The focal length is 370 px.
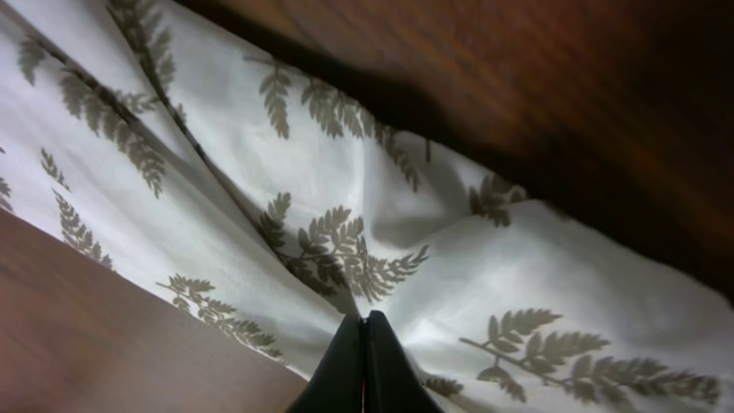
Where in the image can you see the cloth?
(343, 230)

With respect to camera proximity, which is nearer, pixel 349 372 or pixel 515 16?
pixel 349 372

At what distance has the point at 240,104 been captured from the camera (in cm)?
13.8

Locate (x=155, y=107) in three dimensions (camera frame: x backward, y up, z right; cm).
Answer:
(-14.3, 3.8, -8.0)

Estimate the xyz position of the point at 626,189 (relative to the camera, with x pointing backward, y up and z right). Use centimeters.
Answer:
(-13.7, 0.6, 9.8)

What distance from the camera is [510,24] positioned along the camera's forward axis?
12.6 centimetres

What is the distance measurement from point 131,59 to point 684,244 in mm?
221

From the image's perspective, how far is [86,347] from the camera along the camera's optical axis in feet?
0.85

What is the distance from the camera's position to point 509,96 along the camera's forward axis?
0.13 m

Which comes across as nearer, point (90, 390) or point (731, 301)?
point (731, 301)

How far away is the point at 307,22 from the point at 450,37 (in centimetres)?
5.3

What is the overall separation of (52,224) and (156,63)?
10.6 cm

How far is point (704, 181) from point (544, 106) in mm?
63

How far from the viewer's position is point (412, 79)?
14.0 centimetres

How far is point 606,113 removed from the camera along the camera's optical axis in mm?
130

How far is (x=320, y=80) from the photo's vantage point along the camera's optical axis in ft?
0.45

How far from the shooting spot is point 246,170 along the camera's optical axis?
0.15m

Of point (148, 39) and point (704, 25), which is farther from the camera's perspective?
point (148, 39)
